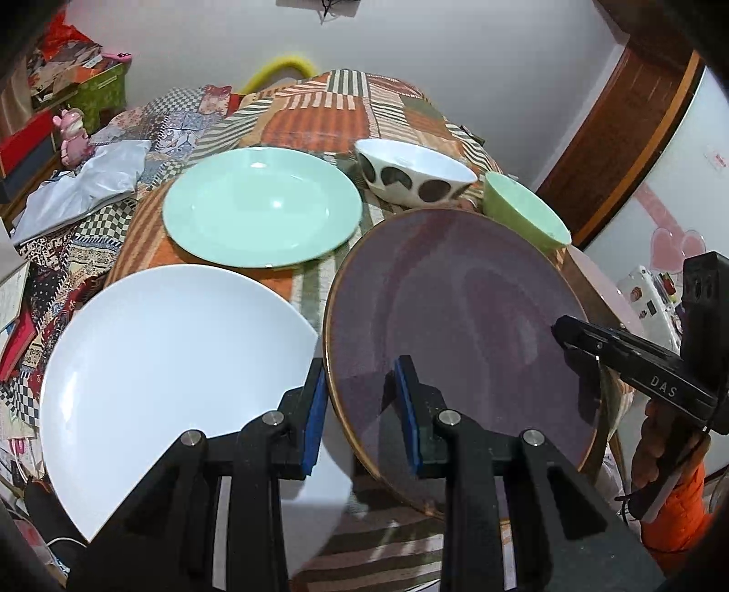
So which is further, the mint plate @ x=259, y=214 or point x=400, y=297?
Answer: The mint plate @ x=259, y=214
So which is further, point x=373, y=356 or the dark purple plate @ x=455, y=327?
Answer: The dark purple plate @ x=455, y=327
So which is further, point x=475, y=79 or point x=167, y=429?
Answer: Point x=475, y=79
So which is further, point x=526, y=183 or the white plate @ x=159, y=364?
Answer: Point x=526, y=183
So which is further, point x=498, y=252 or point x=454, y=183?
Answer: Point x=454, y=183
